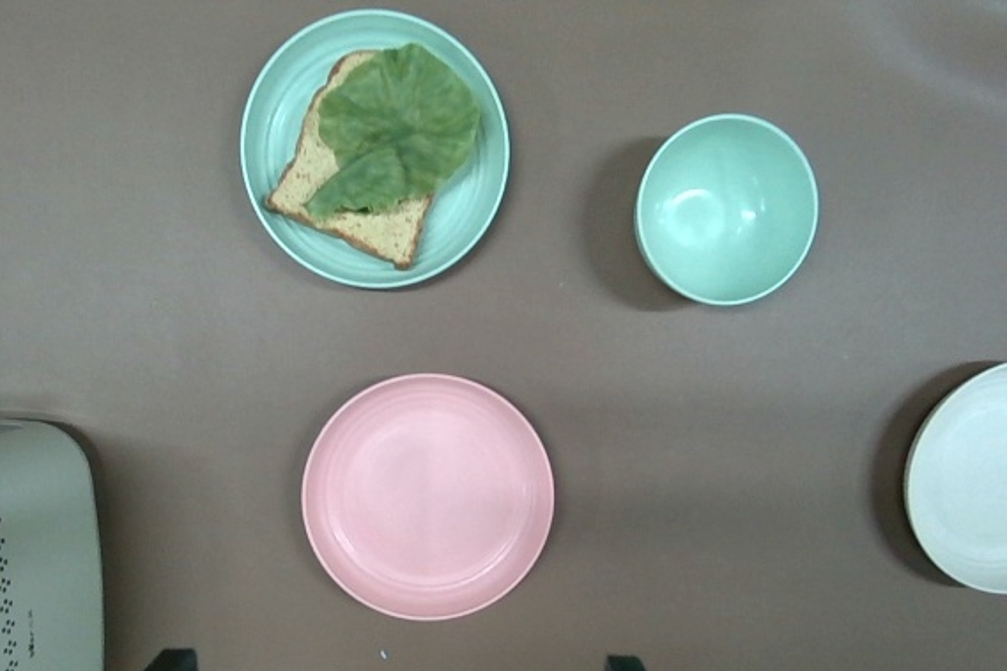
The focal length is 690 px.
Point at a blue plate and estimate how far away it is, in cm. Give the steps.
Location: (466, 204)
Edges: (241, 149), (508, 149)
Span in the image = 508 - 241 = 267 px
Actual span ~ 20.1 cm
Distance = focal length * actual span / span in the image = 690 * 20.1 / 267 = 51.9 cm
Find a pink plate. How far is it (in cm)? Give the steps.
Location: (427, 478)
Edges: (303, 497), (553, 497)
Span in the image = 553 - 303 = 250 px
Actual span ~ 20.0 cm
Distance = focal length * actual span / span in the image = 690 * 20.0 / 250 = 55.2 cm
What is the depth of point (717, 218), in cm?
53.9
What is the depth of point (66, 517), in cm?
49.4
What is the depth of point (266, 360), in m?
0.547
